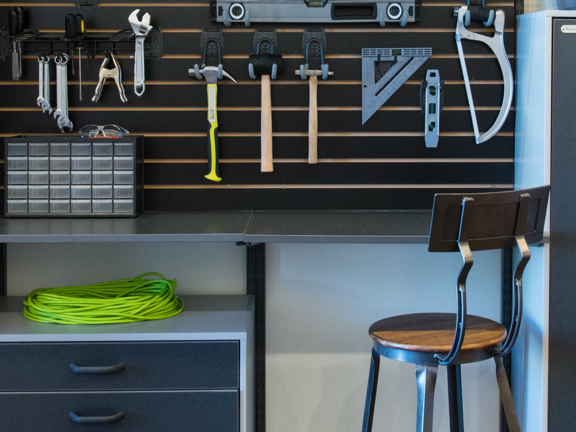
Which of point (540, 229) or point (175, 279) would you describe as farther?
point (175, 279)

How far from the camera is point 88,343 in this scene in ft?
7.66

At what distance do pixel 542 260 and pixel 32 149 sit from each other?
4.97 feet

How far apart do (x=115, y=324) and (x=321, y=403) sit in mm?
764

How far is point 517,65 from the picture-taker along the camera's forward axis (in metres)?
2.52

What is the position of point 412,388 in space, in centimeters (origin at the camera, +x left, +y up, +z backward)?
(-42, -56, -280)

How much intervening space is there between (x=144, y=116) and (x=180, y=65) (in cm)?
20

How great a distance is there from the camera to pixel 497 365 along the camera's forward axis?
2.14 m

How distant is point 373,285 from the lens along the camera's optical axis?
2.75 meters

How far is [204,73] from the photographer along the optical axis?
8.52 ft

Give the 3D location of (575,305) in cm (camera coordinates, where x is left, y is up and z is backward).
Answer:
(-79, -24, -225)

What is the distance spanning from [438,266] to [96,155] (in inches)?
45.1

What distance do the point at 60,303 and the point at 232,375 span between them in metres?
0.55

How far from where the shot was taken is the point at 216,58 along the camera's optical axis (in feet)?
8.56

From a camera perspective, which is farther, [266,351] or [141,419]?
[266,351]

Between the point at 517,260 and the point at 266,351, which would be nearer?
the point at 517,260

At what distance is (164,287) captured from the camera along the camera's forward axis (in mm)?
2578

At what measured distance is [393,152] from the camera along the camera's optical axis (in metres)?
2.64

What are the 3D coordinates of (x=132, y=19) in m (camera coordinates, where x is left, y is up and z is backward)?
(0.48, 0.62, -2.58)

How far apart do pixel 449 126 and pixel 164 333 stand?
108cm

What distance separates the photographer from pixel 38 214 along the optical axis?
253cm
